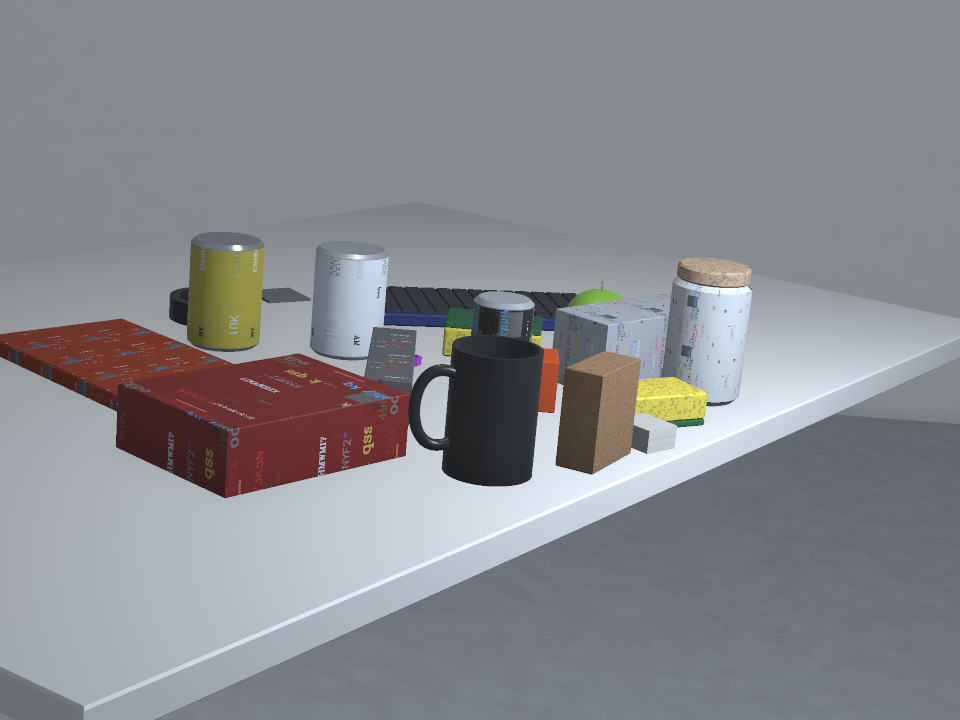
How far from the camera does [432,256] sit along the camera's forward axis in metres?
2.34

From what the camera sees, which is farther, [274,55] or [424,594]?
[274,55]

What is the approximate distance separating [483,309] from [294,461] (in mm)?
220

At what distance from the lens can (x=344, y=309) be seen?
1791 millimetres

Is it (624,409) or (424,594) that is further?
(624,409)

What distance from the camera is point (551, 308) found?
2.03 metres

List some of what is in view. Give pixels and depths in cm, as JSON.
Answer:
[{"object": "can", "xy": [347, 298], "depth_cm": 178.8}, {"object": "jar", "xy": [709, 326], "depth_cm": 173.2}]

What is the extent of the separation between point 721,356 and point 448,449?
375 mm

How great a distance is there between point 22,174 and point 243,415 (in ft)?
11.96

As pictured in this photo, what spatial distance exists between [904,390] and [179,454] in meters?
3.92

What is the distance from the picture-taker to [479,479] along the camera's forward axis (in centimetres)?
147.0

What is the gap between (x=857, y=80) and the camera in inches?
190.22

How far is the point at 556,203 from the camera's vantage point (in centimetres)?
490.6

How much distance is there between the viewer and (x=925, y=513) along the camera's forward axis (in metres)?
4.31

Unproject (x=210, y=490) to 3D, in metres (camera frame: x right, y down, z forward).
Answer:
(-0.212, 0.103, 1.400)

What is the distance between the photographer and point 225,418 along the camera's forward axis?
1.40 meters

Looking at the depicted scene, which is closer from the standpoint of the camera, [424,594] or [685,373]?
[424,594]

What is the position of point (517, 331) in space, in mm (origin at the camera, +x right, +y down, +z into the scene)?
(32, -25, 1532)
